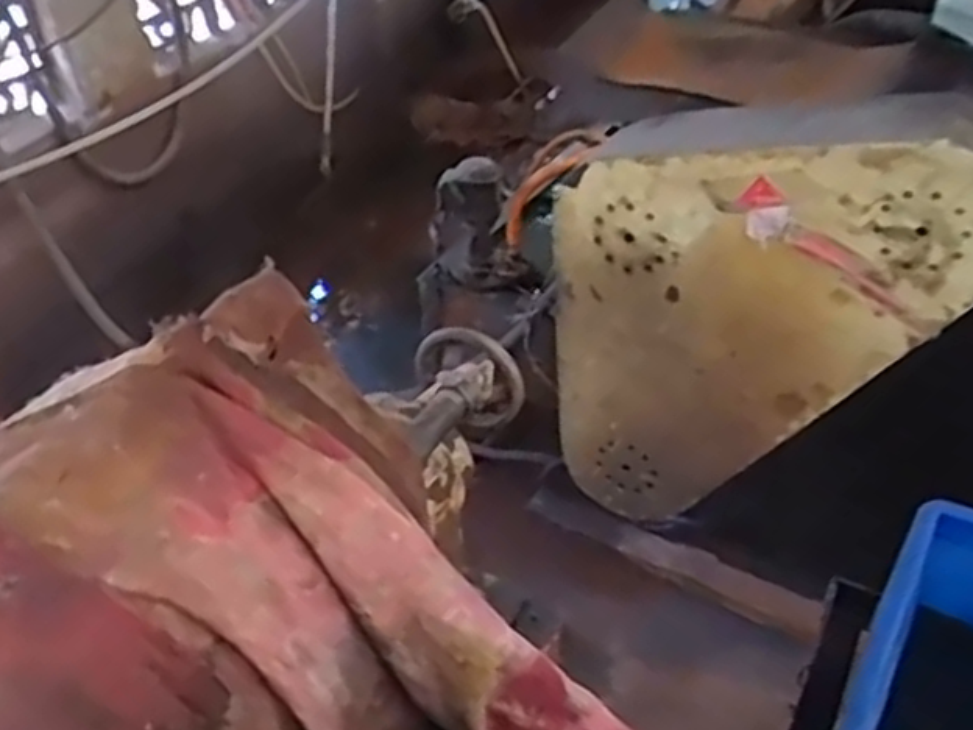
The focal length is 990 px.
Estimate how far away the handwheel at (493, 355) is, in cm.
100.9
